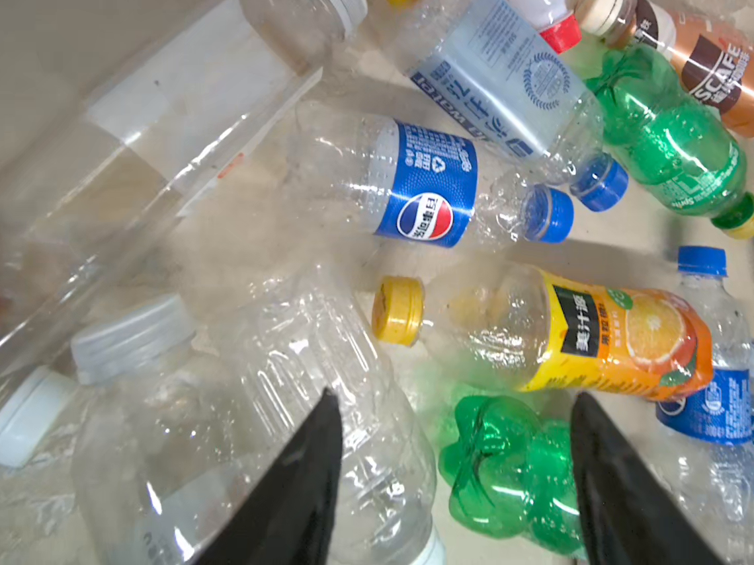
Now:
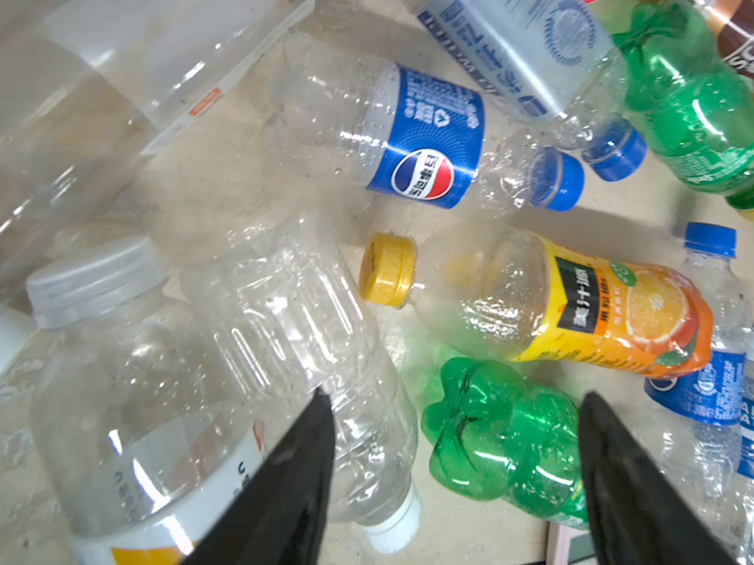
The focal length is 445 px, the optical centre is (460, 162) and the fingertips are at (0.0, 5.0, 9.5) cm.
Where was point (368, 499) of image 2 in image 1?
[391, 539]
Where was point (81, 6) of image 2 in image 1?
[119, 94]
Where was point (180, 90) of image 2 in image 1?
[206, 158]
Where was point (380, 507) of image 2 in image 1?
[403, 549]
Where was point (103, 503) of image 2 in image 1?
[135, 563]
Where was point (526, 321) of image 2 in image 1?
[531, 348]
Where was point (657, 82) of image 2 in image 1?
[630, 117]
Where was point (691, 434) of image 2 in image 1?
[705, 456]
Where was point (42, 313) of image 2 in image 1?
[85, 370]
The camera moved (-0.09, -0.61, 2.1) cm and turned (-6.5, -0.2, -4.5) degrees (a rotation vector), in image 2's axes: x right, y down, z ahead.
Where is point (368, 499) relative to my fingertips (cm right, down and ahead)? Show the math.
Match in image 1: (391, 539)
Lens distortion: small
Corrected for the turn = (391, 539) rotated by (6.5, 0.2, 4.5) degrees = (373, 454)
Parallax in y = 454 - 499 = -45 px
Pixels from centre = 454 - 162 = 292 px
Depth = (focal length × move down - pixels from centre × move ahead) / parallax = (445 × (-0.61) - 292 × 2.1) / (-45) = (-271.45 - 613.2) / (-45) = -884.65 / (-45) = 19.7 cm
Right of the camera ≈ -4.1 cm
Down from the camera ≈ 14.1 cm
Offset = (right, down, depth) - fingertips = (-4.1, 14.1, 19.7) - (0.0, 5.0, 9.5) = (-4.1, 9.1, 10.2) cm
Between the fingers? no
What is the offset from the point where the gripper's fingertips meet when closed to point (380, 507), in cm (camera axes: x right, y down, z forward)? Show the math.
Match in image 1: (403, 549)
Lens distortion: small
Corrected for the turn = (403, 549) rotated by (6.5, 0.2, 4.5) degrees = (384, 463)
Parallax in y = 463 - 507 = -44 px
Pixels from centre = 463 - 162 = 301 px
Depth = (focal length × move down - pixels from centre × move ahead) / parallax = (445 × (-0.61) - 301 × 2.1) / (-44) = (-271.45 - 632.1) / (-44) = -903.55 / (-44) = 20.5 cm
Right of the camera ≈ -3.7 cm
Down from the camera ≈ 14.9 cm
Offset = (right, down, depth) - fingertips = (-3.7, 14.9, 20.5) - (0.0, 5.0, 9.5) = (-3.7, 9.9, 11.0) cm
Between the fingers? no
